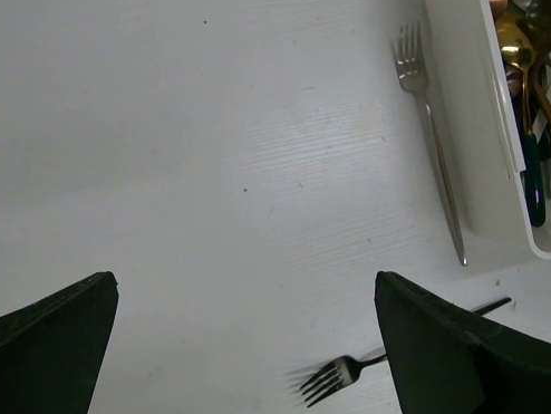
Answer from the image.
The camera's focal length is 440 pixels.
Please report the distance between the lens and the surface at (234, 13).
approx. 40.0 cm

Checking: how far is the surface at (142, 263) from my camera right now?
approx. 37.6 cm

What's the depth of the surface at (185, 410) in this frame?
approx. 37.2 cm

